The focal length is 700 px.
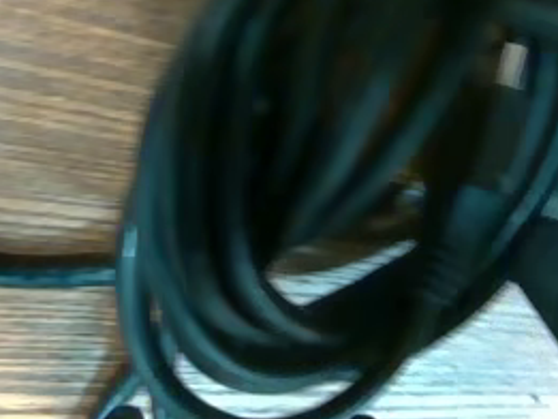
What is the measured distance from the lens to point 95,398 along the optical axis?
15.3cm

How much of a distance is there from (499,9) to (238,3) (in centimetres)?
4.7

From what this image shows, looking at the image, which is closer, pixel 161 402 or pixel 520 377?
pixel 161 402

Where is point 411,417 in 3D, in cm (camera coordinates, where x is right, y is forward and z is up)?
(3.9, 20.7, -6.2)

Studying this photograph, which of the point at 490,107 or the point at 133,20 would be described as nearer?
the point at 133,20

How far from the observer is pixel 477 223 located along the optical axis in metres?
0.149

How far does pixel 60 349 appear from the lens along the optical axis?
5.59 inches

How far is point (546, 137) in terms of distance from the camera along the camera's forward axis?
148 mm

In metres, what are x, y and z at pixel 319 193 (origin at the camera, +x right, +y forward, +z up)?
(0.007, 0.123, 0.003)

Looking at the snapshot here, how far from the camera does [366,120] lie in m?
0.118

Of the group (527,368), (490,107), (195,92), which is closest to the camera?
(195,92)

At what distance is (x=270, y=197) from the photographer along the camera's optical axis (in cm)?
12.2

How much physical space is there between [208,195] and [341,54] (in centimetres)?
3.2

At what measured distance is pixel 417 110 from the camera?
0.405 ft

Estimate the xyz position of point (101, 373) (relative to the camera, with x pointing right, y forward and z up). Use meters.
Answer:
(-0.039, 0.150, -0.036)

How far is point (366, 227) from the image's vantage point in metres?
0.152

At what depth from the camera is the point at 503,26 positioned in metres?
0.126

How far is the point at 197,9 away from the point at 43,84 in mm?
29

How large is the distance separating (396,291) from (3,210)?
80 mm

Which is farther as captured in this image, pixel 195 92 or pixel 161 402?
pixel 161 402

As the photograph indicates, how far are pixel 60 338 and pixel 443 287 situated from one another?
8.1 cm

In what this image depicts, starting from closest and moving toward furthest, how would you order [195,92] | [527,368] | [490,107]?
[195,92]
[490,107]
[527,368]

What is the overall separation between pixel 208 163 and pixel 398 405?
11.7 centimetres
